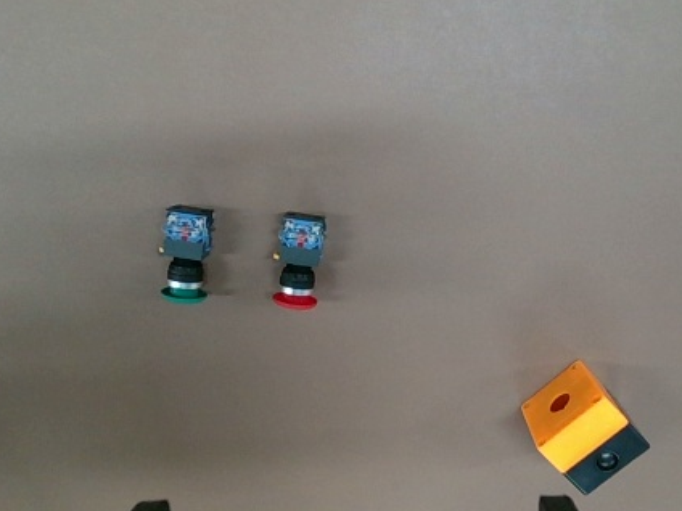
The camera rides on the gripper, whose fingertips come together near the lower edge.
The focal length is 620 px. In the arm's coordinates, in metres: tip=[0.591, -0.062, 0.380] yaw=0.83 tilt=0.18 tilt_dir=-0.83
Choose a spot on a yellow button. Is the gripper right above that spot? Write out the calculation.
Yellow button: at (571, 416)
Going straight down, the gripper lands at: (387, 221)
Offset right in the image ≈ 0.153 m
Offset up in the image ≈ -0.155 m
Image right, in the arm's axes = (cos(yaw), sin(yaw)) = (cos(0.83), sin(0.83)) = (0.675, 0.738)
Image up, in the arm's axes = (-sin(yaw), cos(yaw)) = (-0.738, 0.675)
Move = offset right × image right + offset up × image up = 0.153 × (0.675, 0.738) + (-0.155) × (-0.738, 0.675) = (0.218, 0.008) m
Goal = tip + move = (0.591, -0.062) + (0.218, 0.008) = (0.809, -0.054) m
Distance to move = √(0.218² + 0.008²) = 0.218 m
Lined up (within 0.02 m)? 0.218 ≥ 0.02, so no
